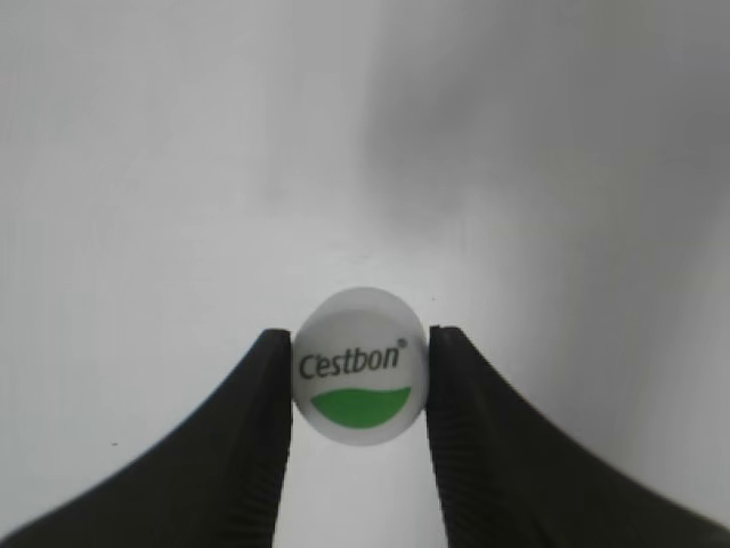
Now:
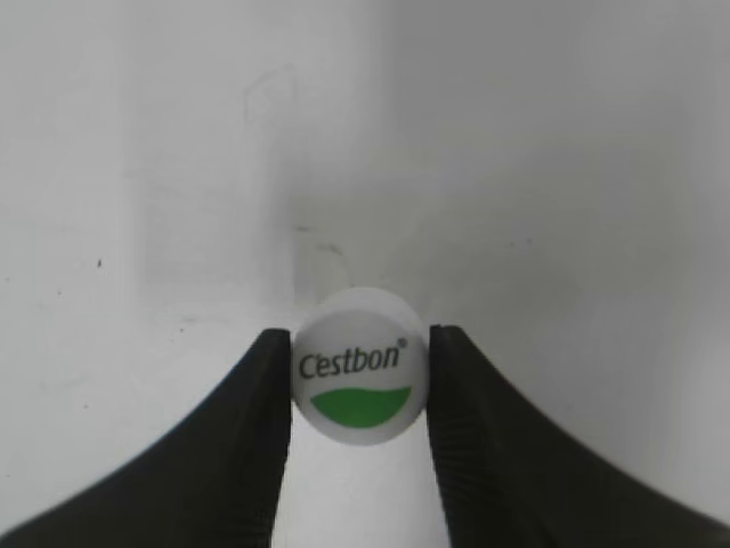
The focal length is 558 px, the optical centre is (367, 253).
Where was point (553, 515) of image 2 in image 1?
on the gripper
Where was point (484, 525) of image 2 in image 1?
on the gripper
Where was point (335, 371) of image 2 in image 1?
moved
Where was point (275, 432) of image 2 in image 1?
on the gripper
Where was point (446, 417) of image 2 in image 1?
on the gripper
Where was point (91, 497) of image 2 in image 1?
on the gripper
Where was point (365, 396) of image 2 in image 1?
moved
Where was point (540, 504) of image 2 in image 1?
on the gripper
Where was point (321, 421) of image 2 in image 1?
moved
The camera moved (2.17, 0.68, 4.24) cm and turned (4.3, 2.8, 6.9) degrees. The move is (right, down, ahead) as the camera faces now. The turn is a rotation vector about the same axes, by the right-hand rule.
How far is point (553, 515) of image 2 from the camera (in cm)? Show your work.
Same point in image 1: it moves with the camera, so can't triangulate
Depth by eye ≈ 6.0 cm
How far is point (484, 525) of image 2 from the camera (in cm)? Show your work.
Same point in image 1: it moves with the camera, so can't triangulate
Depth by eye ≈ 7.6 cm
